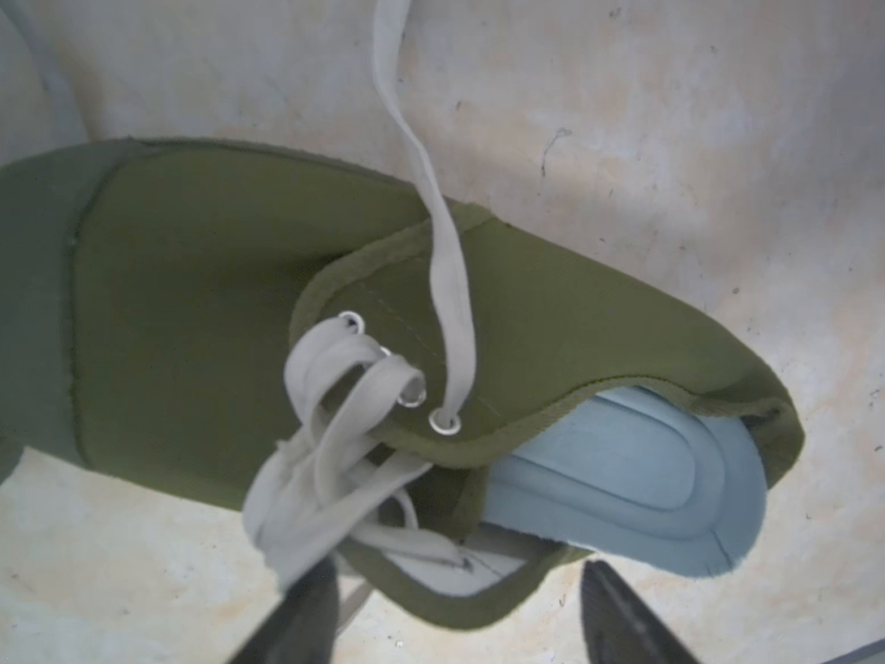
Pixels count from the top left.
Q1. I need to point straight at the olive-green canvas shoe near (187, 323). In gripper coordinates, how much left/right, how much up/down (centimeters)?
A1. left 7.2 centimeters, up 4.9 centimeters

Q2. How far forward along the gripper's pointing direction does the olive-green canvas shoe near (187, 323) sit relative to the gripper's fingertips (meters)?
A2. 0.035 meters

